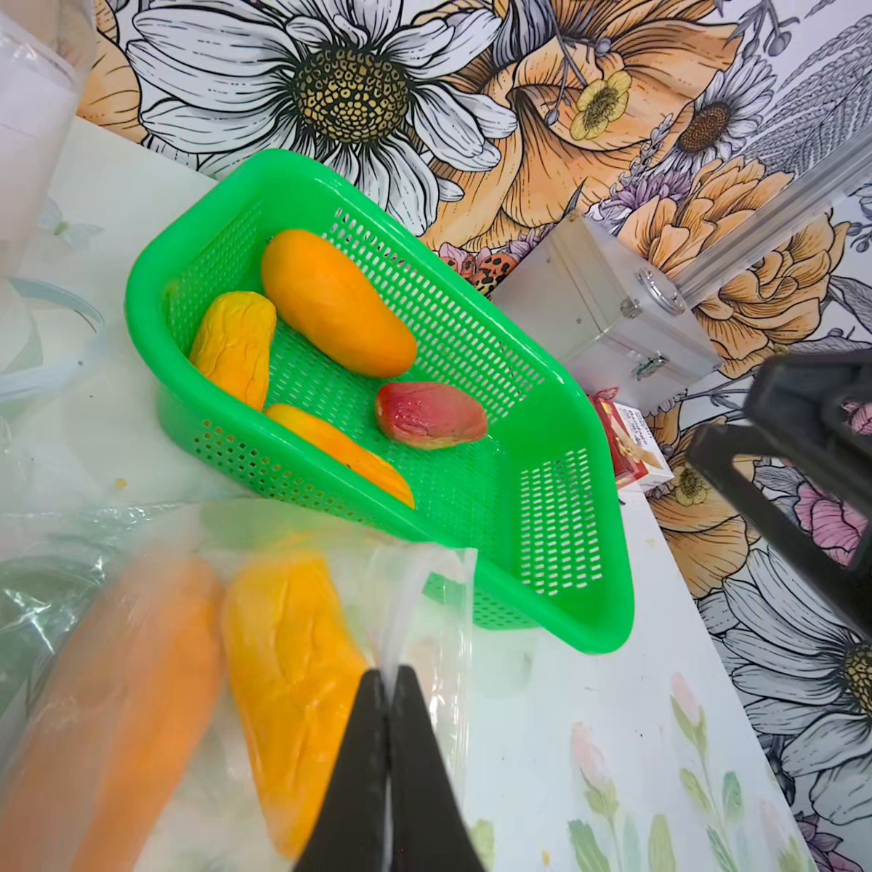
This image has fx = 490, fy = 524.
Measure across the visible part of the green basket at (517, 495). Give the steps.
Real size ~ 38.7 cm
Opposite edges: (162, 231), (633, 613)
Size in pixels = sqrt((633 - 162)**2 + (613 - 231)**2) = 606 px
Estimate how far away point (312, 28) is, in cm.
39.0
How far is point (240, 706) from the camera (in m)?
0.193
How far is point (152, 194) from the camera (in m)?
0.407
